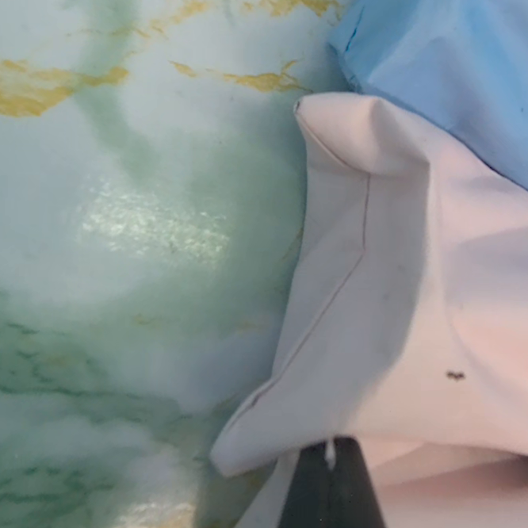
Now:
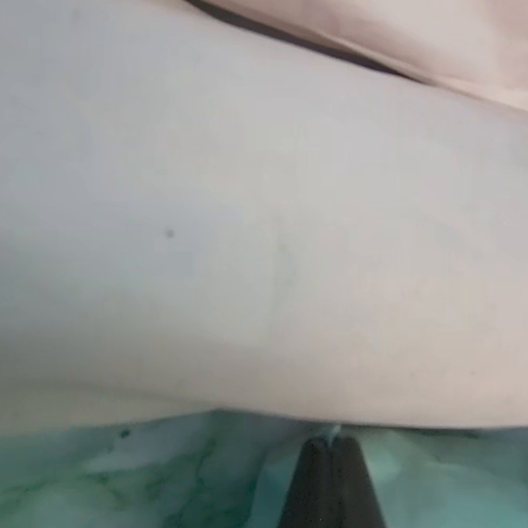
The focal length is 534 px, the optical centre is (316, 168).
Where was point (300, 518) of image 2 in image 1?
on the gripper
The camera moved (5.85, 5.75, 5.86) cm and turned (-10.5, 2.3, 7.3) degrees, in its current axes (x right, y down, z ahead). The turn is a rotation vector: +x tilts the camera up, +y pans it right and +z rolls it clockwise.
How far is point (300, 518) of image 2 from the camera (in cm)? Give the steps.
Match in image 1: it moves with the camera, so can't triangulate
Estimated depth: about 7.4 cm
